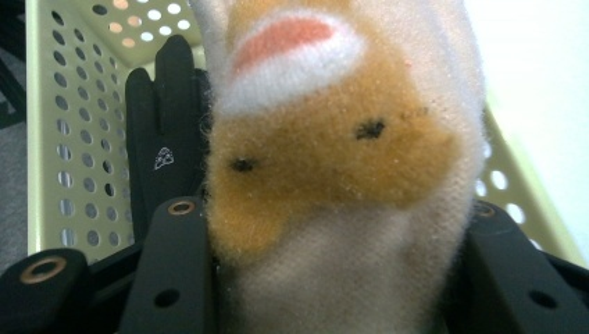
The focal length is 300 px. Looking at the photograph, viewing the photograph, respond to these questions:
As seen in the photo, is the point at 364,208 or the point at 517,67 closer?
the point at 364,208

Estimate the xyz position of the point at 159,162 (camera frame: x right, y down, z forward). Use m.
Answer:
(-0.086, -0.003, 0.191)

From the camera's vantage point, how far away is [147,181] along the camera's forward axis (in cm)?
18.9

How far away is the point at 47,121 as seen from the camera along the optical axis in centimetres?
15.3

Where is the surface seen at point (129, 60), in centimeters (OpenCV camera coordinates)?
(-13.1, -8.5, 23.9)

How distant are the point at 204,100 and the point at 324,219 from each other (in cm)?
17.2

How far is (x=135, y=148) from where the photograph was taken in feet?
0.651

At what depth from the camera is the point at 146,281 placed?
5.7cm

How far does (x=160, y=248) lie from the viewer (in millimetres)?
66

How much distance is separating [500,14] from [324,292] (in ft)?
0.876

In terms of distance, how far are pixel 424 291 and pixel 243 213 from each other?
1.75 inches

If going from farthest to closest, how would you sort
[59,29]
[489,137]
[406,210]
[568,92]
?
[568,92] → [59,29] → [489,137] → [406,210]

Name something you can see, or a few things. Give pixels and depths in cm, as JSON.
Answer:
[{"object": "black glove", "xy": [163, 139], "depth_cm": 19.6}, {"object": "fuzzy cream-and-orange sock", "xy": [341, 173], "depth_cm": 5.9}]

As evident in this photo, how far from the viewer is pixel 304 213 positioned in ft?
0.212

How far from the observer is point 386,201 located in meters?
0.062

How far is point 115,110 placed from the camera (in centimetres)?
21.4

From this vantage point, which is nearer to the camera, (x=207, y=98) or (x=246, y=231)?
(x=246, y=231)

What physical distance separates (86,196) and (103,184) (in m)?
0.016
